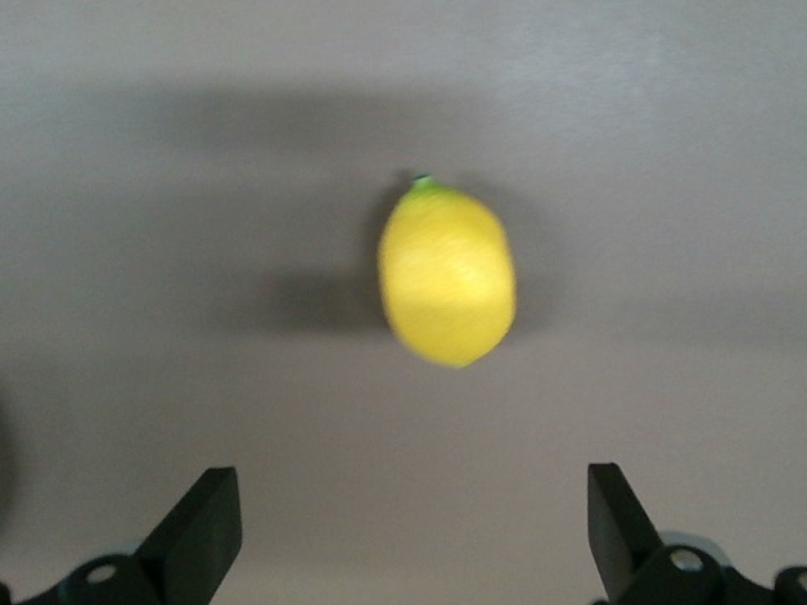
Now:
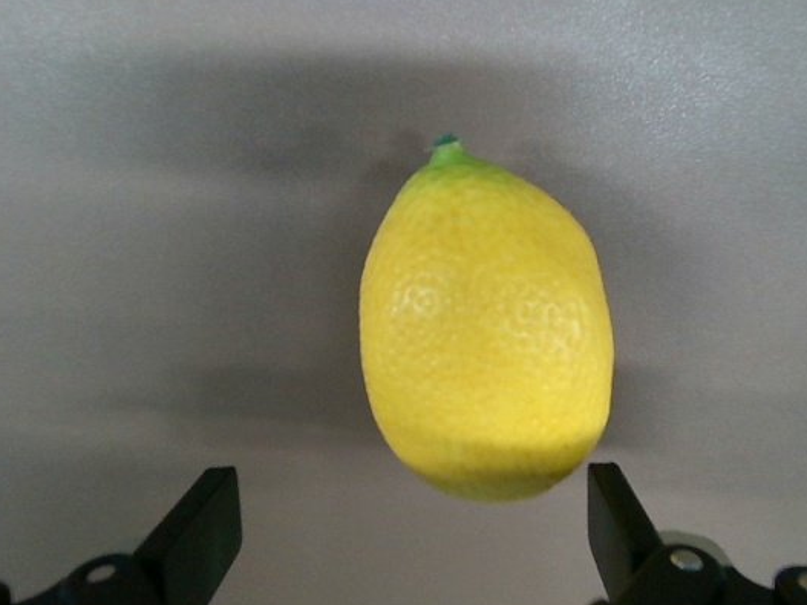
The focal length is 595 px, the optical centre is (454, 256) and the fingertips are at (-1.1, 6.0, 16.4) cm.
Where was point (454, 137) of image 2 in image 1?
[427, 173]
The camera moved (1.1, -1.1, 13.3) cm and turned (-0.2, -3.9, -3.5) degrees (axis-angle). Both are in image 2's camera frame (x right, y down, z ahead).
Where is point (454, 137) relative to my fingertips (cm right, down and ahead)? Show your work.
Match in image 1: (427, 173)
Lens distortion: small
Corrected for the turn = (427, 173) rotated by (0.2, 3.9, 3.5) degrees = (473, 171)
Parallax in y = 171 - 137 = 34 px
Pixels from centre = 171 - 256 = -85 px
Depth = (focal length * move down - pixels from centre * move ahead) / parallax = (595 * (-1.1) - (-85) * 13.3) / 34 = (-654.5 - (-1130.5)) / 34 = 476 / 34 = 14.0 cm
Right of the camera = (x - centre x) * depth / focal length = (454 - 454) * 14.0 / 595 = 0.0 cm
Down from the camera = (y - centre y) * depth / focal length = (137 - 256) * 14.0 / 595 = -2.8 cm
From the fingertips = (right, down, depth) - fingertips = (0.0, -2.8, 14.0) - (-1.1, 6.0, 16.4) = (1.1, -8.8, -2.4) cm
If I closed now, would that point be between the fingertips? no
